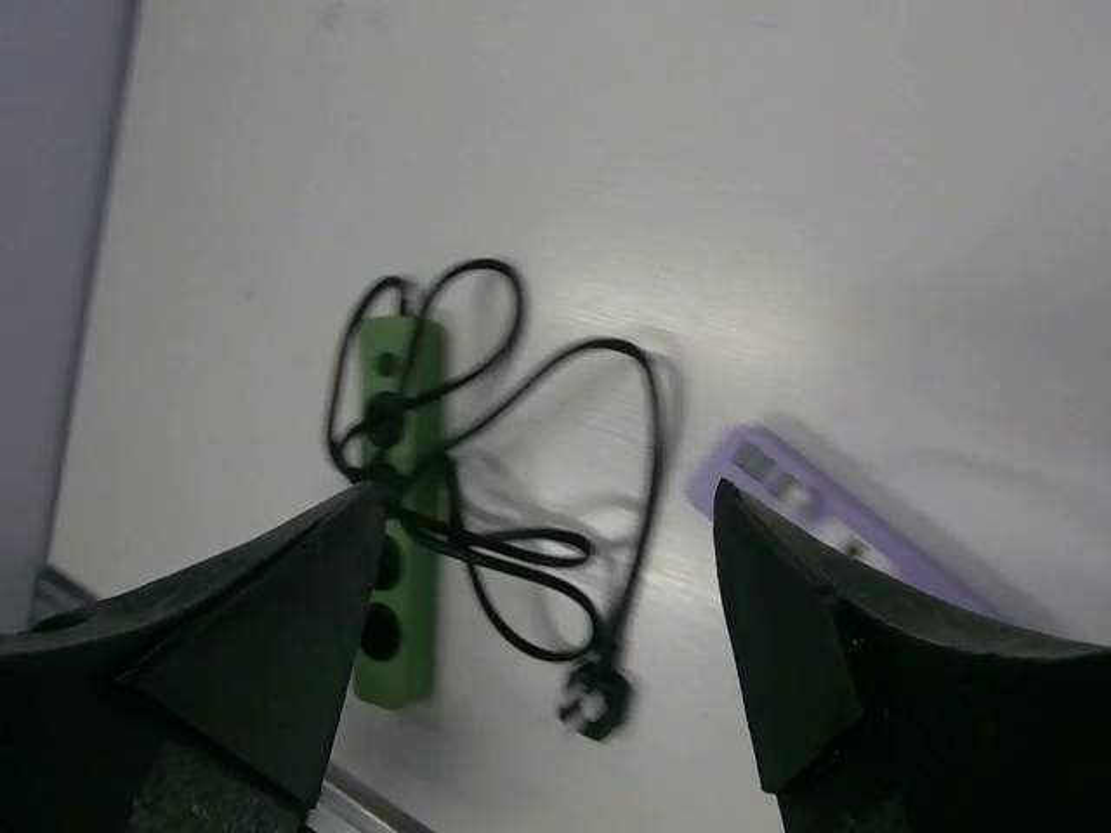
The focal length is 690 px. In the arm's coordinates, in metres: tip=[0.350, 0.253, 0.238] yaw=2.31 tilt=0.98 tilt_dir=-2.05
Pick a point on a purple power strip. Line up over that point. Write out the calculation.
Purple power strip: pixel (750, 459)
Where the gripper would land: (757, 459)
Offset right in the picture: about -0.004 m
Offset up in the picture: about 0.001 m
Picture right, in the arm's axes = (cos(yaw), sin(yaw)) = (cos(2.31), sin(2.31)) = (-0.674, 0.739)
Picture up, in the arm's axes = (-sin(yaw), cos(yaw)) = (-0.739, -0.674)
Move = offset right * picture right + offset up * picture up = -0.004 * (-0.674, 0.739) + 0.001 * (-0.739, -0.674) = (0.002, -0.004) m
Goal = tip + move = (0.350, 0.253) + (0.002, -0.004) = (0.352, 0.249) m
Length of the move = sqrt(0.002^2 + (-0.004)^2) = 0.004 m
Lined up already (within 0.02 m)? 0.004 < 0.02, so yes
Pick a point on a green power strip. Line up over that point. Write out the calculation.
Green power strip: pixel (394, 663)
Where the gripper would land: (757, 459)
Offset right in the picture: about -0.226 m
Offset up in the picture: about -0.132 m
Picture right, in the arm's axes = (cos(yaw), sin(yaw)) = (cos(2.31), sin(2.31)) = (-0.674, 0.739)
Picture up, in the arm's axes = (-sin(yaw), cos(yaw)) = (-0.739, -0.674)
Move = offset right * picture right + offset up * picture up = -0.226 * (-0.674, 0.739) + (-0.132) * (-0.739, -0.674) = (0.250, -0.078) m
Goal = tip + move = (0.350, 0.253) + (0.250, -0.078) = (0.600, 0.175) m
Length of the move = sqrt(0.250^2 + (-0.078)^2) = 0.262 m
Lined up already (within 0.02 m)? 0.262 >= 0.02, so no
